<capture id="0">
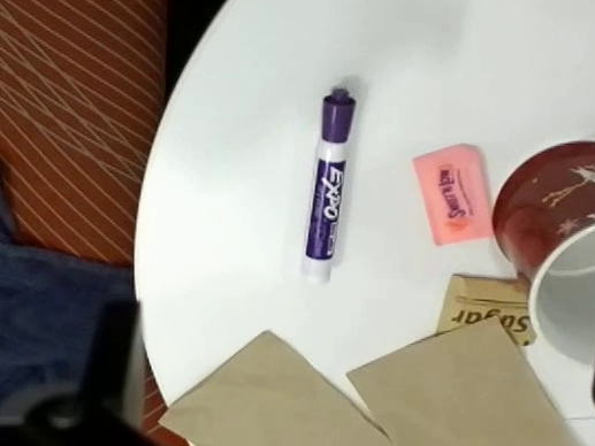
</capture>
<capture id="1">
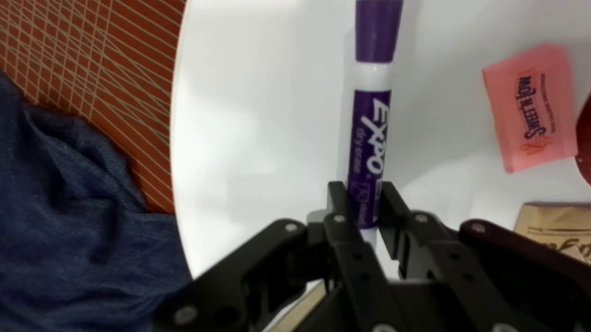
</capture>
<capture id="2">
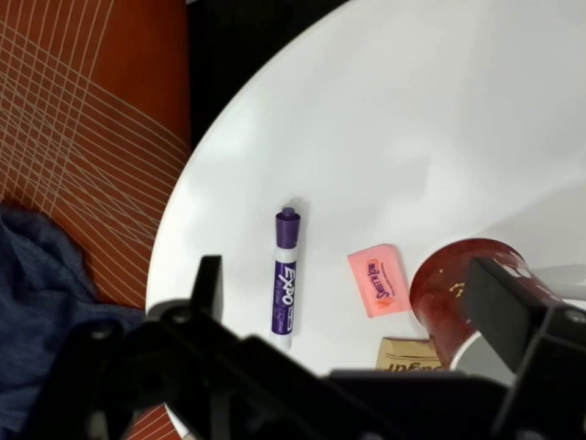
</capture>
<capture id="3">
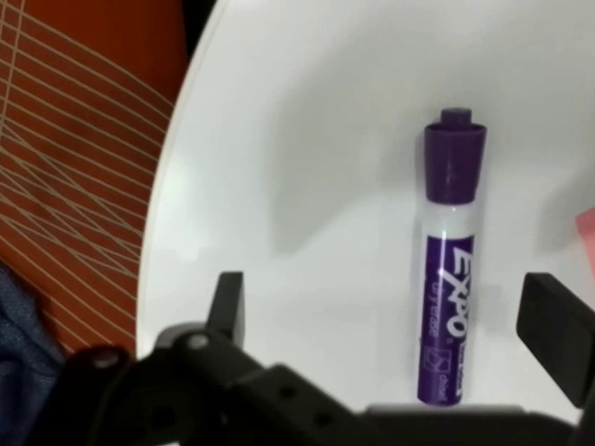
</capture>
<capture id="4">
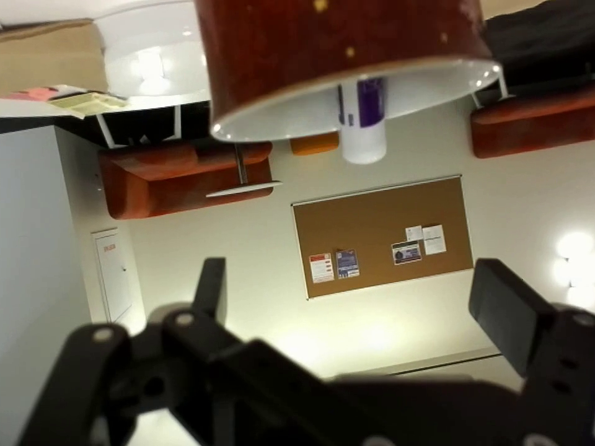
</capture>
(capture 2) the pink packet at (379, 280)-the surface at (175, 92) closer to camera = The pink packet at (379, 280).
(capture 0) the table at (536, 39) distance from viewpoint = 46.4cm.
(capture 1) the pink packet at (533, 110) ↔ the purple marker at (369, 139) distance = 9.2cm.
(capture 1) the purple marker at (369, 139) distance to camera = 14.0cm.
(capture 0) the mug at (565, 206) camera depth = 44.6cm.
